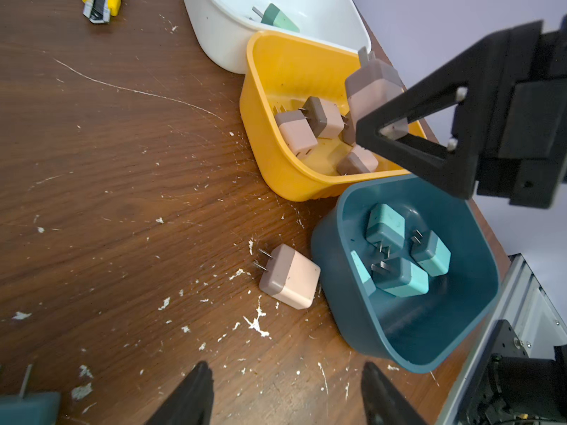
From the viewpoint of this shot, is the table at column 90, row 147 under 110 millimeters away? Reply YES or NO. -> NO
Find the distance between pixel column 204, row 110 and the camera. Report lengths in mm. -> Roughly 262 millimeters from the viewpoint.
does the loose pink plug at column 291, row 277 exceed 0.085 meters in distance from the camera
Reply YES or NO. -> YES
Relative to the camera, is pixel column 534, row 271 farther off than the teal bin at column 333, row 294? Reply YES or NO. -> YES
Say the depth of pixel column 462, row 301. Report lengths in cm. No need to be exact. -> Pixel column 462, row 301 sits about 28 centimeters away.
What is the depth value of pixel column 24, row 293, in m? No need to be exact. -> Depth: 0.15 meters.
